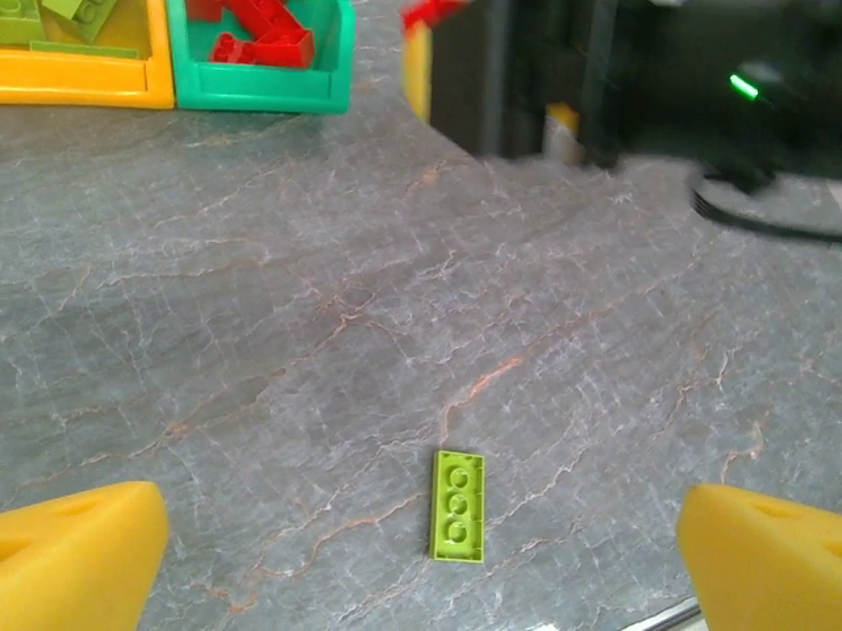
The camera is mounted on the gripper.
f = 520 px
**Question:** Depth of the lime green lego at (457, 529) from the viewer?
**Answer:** approximately 12.5 in

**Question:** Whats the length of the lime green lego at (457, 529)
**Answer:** approximately 2.5 in

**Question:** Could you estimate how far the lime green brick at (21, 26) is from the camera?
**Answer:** approximately 13.1 in

